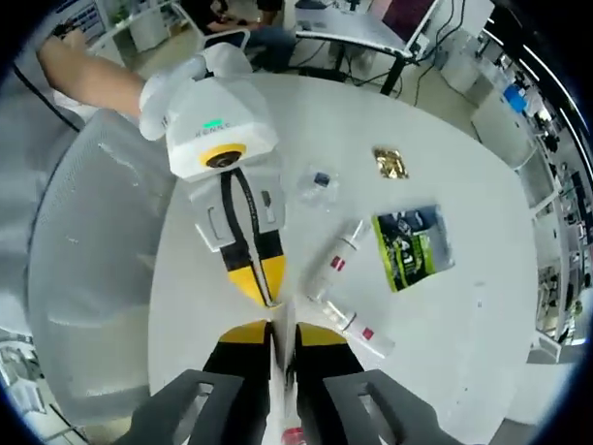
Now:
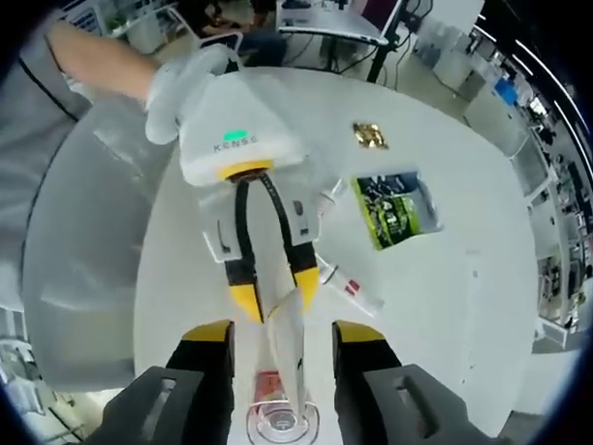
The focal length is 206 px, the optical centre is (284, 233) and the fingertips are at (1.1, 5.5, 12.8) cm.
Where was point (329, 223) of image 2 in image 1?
[350, 271]
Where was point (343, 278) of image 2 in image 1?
[360, 326]
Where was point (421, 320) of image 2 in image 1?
[426, 355]
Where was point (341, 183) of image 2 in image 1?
[362, 225]
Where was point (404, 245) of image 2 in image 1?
[418, 286]
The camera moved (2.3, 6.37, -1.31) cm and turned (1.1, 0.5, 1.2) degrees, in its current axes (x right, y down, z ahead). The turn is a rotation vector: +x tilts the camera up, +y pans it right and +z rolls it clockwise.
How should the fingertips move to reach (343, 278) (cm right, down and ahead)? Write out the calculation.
Match in image 1: (360, 326)
Lens distortion: too large to triangulate
Estimated depth: about 23.3 cm
Right of the camera: about 7.0 cm
Down from the camera: about 5.3 cm
From the fingertips = (right, down, depth) - fingertips = (7.0, 5.3, 23.3) - (1.1, 5.5, 12.8) = (5.9, -0.2, 10.5) cm
Would closing now pinch that exact spot? no
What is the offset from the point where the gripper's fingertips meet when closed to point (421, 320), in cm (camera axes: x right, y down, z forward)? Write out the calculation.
Match in image 1: (426, 355)
Lens distortion: too large to triangulate
Estimated depth: about 24.5 cm
Right of the camera: about 21.1 cm
Down from the camera: about 13.4 cm
From the fingertips = (right, down, depth) - fingertips = (21.1, 13.4, 24.5) - (1.1, 5.5, 12.8) = (20.0, 7.9, 11.7) cm
Would closing now pinch that exact spot? no
